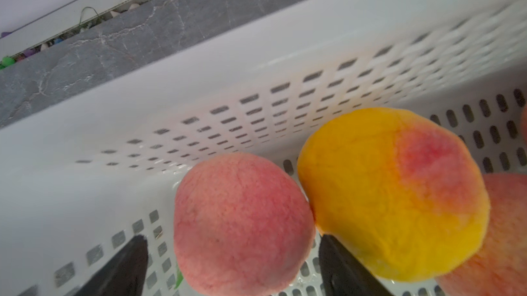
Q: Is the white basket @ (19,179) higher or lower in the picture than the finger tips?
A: higher
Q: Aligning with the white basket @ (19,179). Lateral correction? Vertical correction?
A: 7.4 cm left, 3.9 cm up
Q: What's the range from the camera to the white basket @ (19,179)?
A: about 7.5 cm
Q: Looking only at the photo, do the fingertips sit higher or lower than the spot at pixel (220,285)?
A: higher
